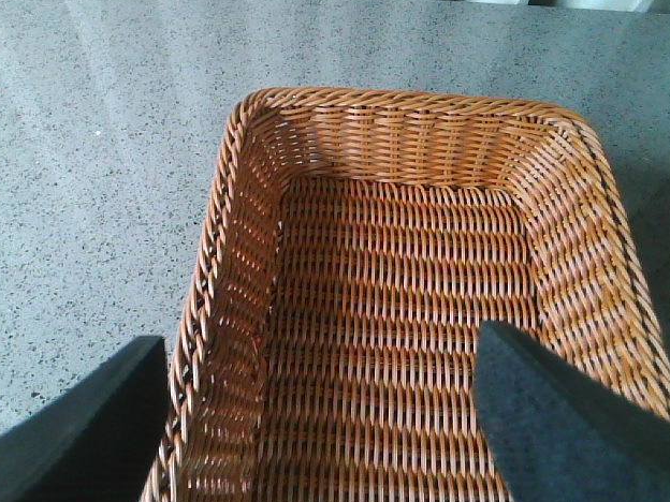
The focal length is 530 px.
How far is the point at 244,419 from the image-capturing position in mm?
291

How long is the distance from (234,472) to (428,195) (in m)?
0.221

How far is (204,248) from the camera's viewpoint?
0.289 meters

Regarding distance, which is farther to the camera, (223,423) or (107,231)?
(107,231)

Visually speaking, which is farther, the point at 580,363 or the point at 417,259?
the point at 417,259

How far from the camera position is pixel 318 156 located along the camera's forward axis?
38.0 cm

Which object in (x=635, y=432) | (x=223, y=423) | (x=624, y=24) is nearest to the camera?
(x=635, y=432)

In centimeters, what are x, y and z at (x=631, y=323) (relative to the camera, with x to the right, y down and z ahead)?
(15.6, 3.8, 28.1)

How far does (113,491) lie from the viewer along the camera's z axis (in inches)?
3.31

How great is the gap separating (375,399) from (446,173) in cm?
16.9

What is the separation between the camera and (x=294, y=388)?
12.20 inches

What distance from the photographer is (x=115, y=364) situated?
0.304 feet

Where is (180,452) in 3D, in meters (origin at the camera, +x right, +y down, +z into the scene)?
(-0.068, 0.088, 0.238)

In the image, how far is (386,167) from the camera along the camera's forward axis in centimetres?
38.1

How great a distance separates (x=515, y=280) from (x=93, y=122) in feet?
1.129

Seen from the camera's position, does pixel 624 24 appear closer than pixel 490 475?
No

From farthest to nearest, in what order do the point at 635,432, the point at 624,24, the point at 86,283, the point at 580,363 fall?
1. the point at 624,24
2. the point at 86,283
3. the point at 580,363
4. the point at 635,432

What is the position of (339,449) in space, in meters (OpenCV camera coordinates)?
(0.003, 0.108, 0.292)

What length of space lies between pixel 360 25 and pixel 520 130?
22.2 centimetres

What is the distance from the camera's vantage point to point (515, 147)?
368 millimetres

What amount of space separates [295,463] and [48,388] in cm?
15.3

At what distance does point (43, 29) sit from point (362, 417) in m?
0.446

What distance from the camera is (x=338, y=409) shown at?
0.303 metres
